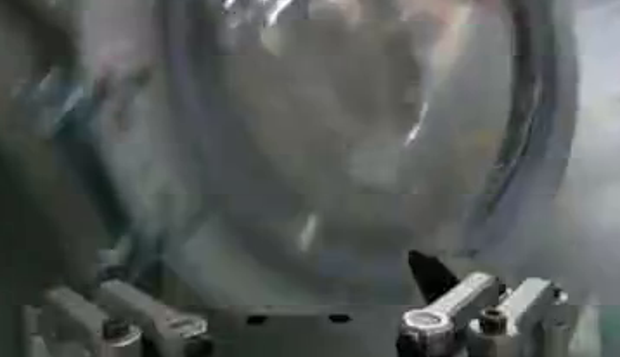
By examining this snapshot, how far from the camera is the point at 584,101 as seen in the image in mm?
1860

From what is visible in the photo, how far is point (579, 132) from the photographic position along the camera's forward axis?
64.74 inches

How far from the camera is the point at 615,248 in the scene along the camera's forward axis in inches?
42.35

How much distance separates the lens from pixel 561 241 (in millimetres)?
1173

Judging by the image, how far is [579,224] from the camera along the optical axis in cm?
120.4

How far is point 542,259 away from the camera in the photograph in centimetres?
114.9

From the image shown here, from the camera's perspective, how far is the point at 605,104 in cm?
175.0
